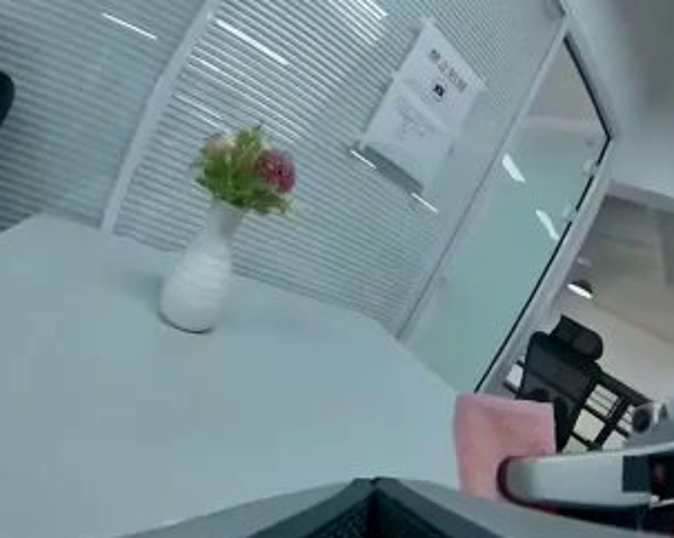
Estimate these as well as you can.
Tell me the distance from the viewpoint to the surface at 350,236. Measure in inches. No need to be exact. Write numbers in words.
Answer: forty-six inches
Identify whichever of the surface at 319,250 and the surface at 499,276 lies farther from the camera.
Answer: the surface at 499,276
Calculate the distance from the surface at 350,236 to the surface at 241,45. Measure in inches. No need to be exact. Write numbers in words.
Answer: twenty-six inches
Work out whether the surface at 241,45 or the surface at 101,341 is the more distant one.
Answer: the surface at 241,45
